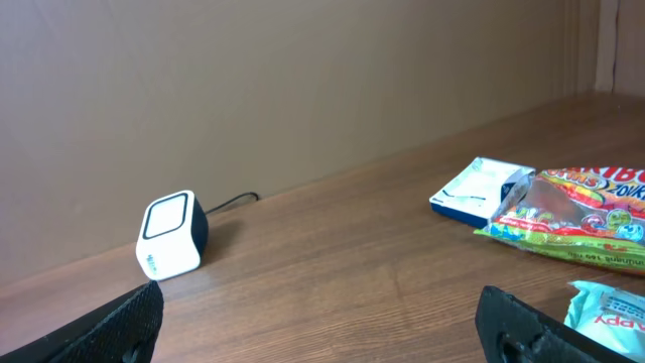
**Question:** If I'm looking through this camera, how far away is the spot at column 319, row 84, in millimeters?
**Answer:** about 575 mm

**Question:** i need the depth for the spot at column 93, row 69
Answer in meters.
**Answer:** about 0.536 m

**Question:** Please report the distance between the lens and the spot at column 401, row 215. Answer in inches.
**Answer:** about 17.8 in

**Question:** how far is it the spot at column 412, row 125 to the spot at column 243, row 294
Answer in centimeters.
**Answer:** about 42.4 cm

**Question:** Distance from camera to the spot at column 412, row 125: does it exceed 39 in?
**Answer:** no

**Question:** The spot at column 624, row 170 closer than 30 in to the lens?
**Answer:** yes

